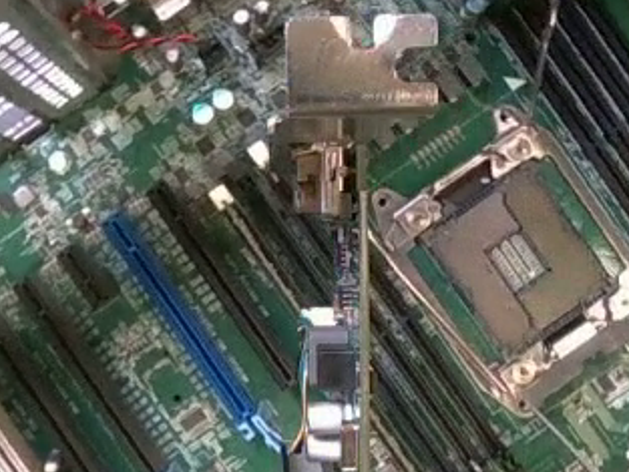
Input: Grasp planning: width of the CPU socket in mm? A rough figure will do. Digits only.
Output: 75
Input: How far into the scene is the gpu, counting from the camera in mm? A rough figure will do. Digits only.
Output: 147
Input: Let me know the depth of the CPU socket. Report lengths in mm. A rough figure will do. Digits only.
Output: 295
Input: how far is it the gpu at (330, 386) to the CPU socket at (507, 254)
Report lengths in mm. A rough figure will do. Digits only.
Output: 170
